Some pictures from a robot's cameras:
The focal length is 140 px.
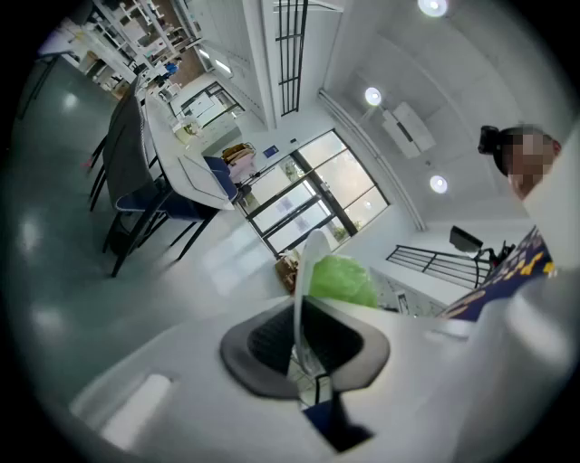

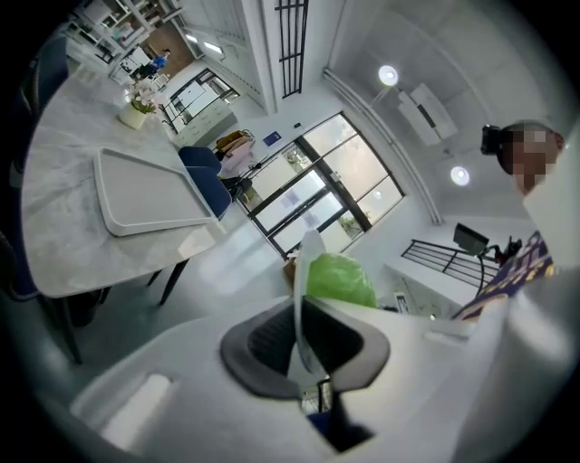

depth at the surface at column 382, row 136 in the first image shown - 3.65 m
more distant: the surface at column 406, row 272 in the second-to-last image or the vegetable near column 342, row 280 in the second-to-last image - the surface at column 406, row 272 in the second-to-last image
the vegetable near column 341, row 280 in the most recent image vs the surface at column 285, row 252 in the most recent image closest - the vegetable near column 341, row 280 in the most recent image
